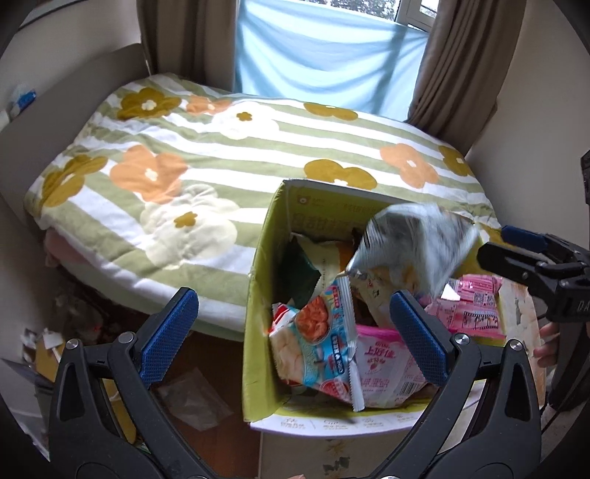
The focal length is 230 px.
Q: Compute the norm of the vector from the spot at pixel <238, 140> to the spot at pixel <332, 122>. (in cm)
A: 42.5
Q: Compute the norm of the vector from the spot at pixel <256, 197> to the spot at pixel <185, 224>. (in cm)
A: 21.0
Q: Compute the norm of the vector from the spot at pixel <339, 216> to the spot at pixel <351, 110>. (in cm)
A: 95.9
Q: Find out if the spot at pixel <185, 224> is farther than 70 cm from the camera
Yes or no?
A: no
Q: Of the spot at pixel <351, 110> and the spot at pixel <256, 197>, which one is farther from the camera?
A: spot at pixel <351, 110>
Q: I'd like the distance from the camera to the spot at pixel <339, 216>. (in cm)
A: 29.1
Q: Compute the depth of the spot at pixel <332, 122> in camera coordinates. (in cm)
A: 92.3
